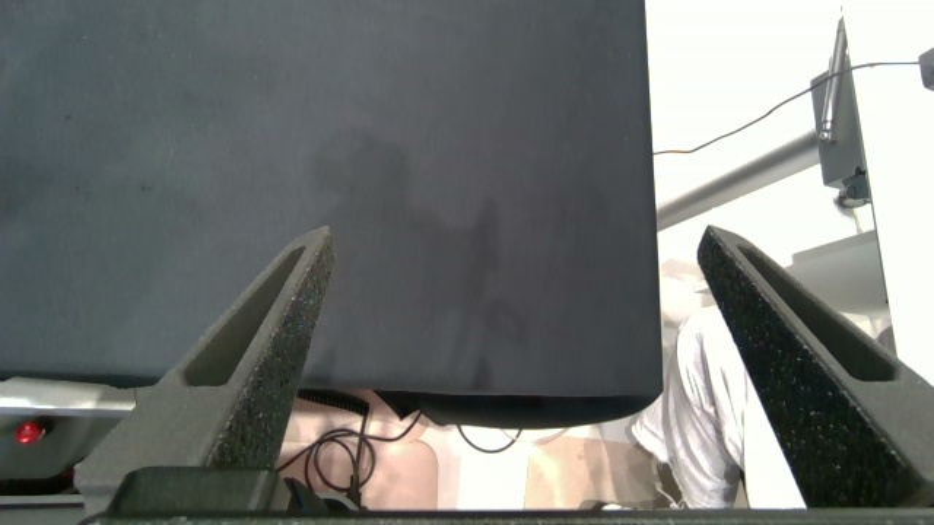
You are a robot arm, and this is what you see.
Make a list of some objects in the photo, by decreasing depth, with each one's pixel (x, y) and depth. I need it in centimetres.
black cable: [311, 454], 95.9 cm
grey metal bracket: [836, 124], 61.8 cm

